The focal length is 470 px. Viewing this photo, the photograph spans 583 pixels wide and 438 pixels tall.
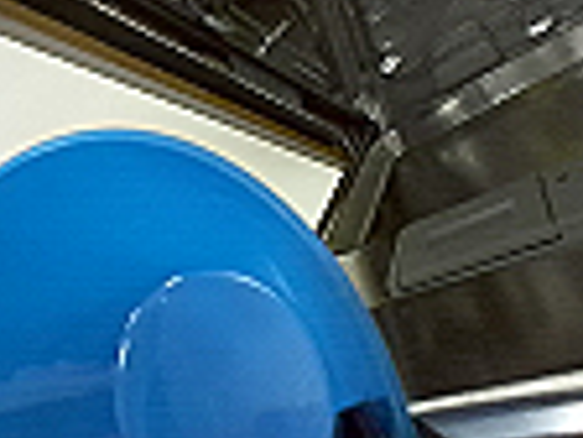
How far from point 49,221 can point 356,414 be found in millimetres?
116

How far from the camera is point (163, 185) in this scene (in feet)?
0.453

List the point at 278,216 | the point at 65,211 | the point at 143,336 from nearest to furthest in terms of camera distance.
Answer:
the point at 278,216 < the point at 65,211 < the point at 143,336

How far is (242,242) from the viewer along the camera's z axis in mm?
145

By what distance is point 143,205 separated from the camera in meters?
0.149

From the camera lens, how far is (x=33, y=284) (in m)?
0.167

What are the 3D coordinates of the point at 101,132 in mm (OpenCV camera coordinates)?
(-53, -24, 133)

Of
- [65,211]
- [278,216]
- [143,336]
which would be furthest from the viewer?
[143,336]

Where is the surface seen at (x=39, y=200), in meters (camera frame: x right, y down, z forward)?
(-0.079, -0.006, 0.149)

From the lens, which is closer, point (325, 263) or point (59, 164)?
point (325, 263)

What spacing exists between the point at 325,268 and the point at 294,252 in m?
0.013

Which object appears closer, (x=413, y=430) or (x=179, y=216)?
(x=413, y=430)

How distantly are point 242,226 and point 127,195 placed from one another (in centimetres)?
3.9

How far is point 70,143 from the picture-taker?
0.136 meters

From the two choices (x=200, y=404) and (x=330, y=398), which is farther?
(x=200, y=404)

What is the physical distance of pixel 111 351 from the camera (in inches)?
7.85

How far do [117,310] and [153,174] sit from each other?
8.1cm

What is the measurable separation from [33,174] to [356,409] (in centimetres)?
11.4

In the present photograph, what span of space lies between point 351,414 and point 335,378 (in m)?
0.027

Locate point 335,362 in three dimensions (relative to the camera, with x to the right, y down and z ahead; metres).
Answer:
(0.012, 0.037, 0.122)

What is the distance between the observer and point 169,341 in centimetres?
19.5

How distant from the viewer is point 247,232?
0.139m

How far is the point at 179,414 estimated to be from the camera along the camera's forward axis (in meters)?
0.188
